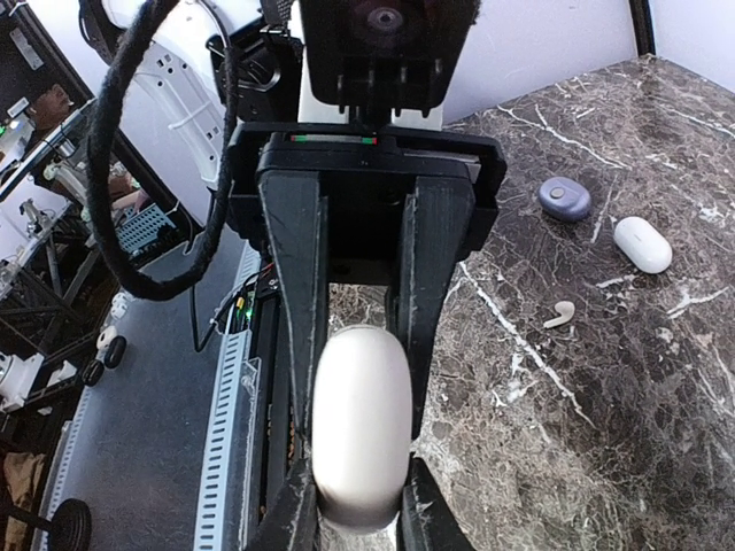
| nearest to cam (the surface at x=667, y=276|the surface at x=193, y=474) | surface at x=667, y=276 |
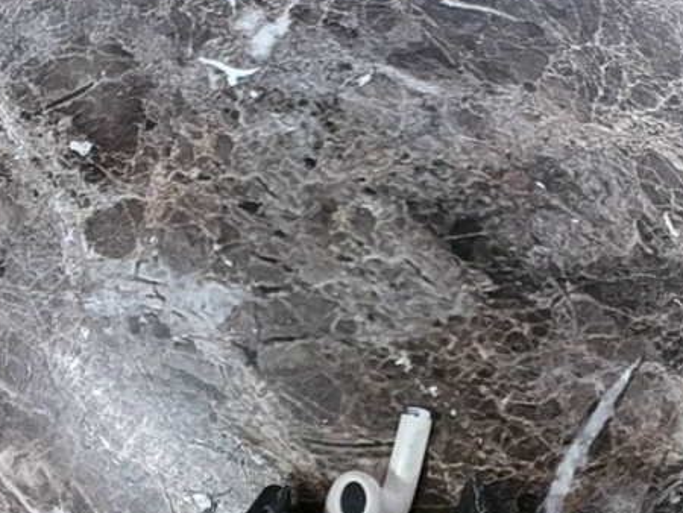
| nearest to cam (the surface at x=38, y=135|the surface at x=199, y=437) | surface at x=199, y=437 |
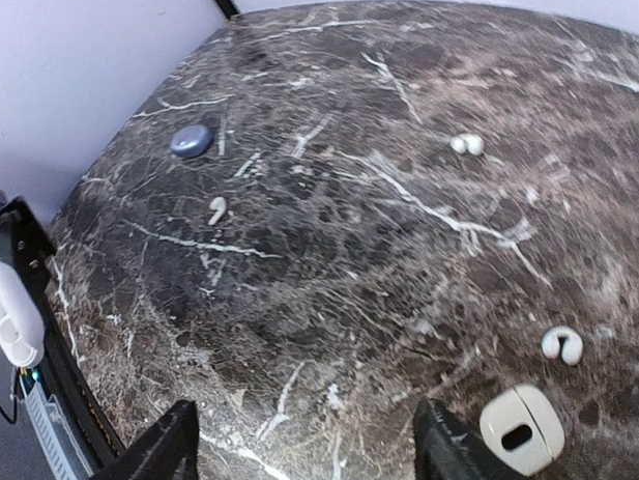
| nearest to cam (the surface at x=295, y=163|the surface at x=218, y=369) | surface at x=218, y=369 |
